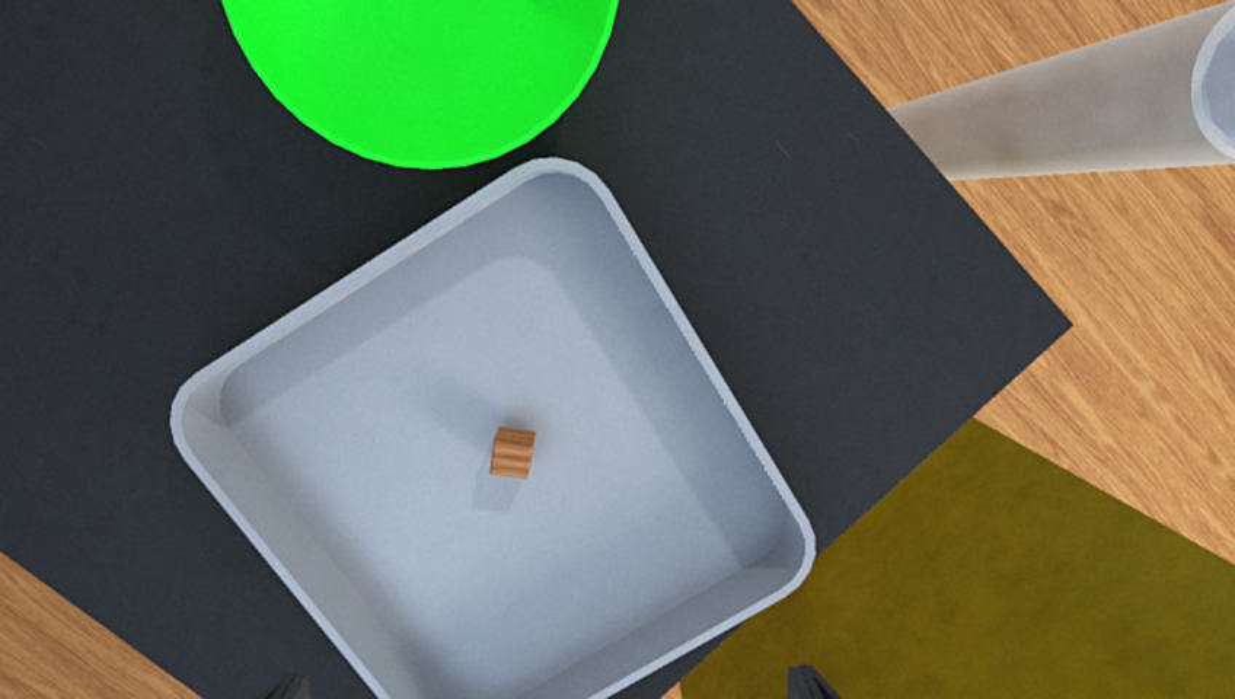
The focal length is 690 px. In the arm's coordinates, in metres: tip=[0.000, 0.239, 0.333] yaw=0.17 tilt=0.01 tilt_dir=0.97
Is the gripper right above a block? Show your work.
Block: pixel (513, 452)
Going straight down, the gripper lands at: (576, 378)
Gap right in the image ≈ -0.036 m
Gap up in the image ≈ -0.036 m
Image right, in the arm's axes = (cos(yaw), sin(yaw)) = (cos(0.17), sin(0.17)) = (0.986, 0.169)
Image up, in the arm's axes = (-sin(yaw), cos(yaw)) = (-0.169, 0.986)
Move = gap right × image right + gap up × image up = -0.036 × (0.986, 0.169) + (-0.036) × (-0.169, 0.986) = (-0.029, -0.042) m
Target = tip + move = (0.000, 0.239) + (-0.029, -0.042) = (-0.029, 0.197) m
Length of the move = √((-0.029)² + (-0.042)²) = 0.051 m
Lined up (within 0.02 m)? 0.051 ≥ 0.02, so no
